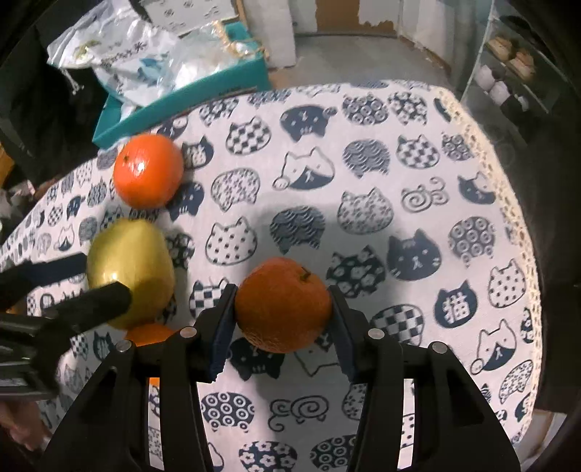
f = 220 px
For this photo, is pixel x=199, y=232 or pixel x=407, y=308 closer to the camera? Answer: pixel x=407, y=308
For this photo, is pixel x=259, y=65 or pixel x=416, y=310 closer to the camera? Answer: pixel x=416, y=310
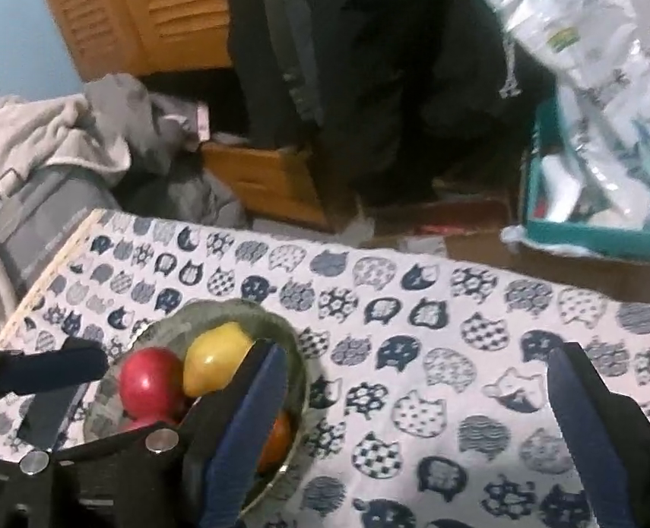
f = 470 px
For this photo, is pixel x=319, y=20 or pixel x=227, y=182 closer to the camera? Answer: pixel x=319, y=20
For this photo, is pixel x=330, y=355 or pixel x=255, y=118 closer to the camera? Answer: pixel x=330, y=355
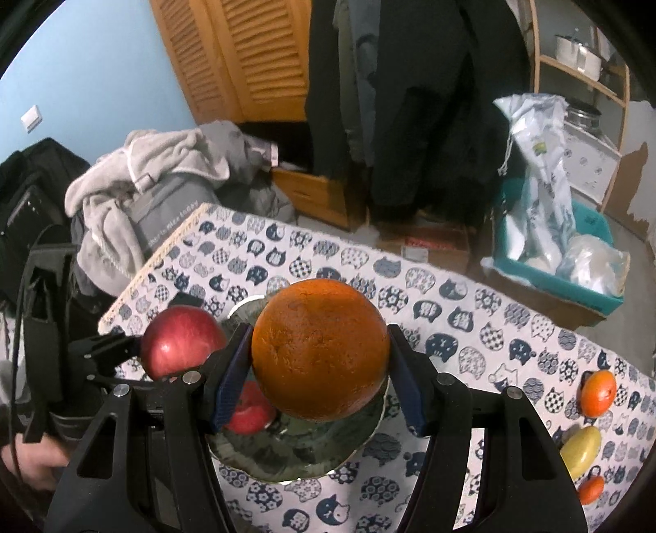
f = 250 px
For this photo, is pixel x=266, y=354 or pixel x=246, y=117 closer to the camera? Answer: pixel x=266, y=354
For this photo, is pixel x=338, y=424 or pixel x=270, y=329 closer to the camera? Answer: pixel x=270, y=329
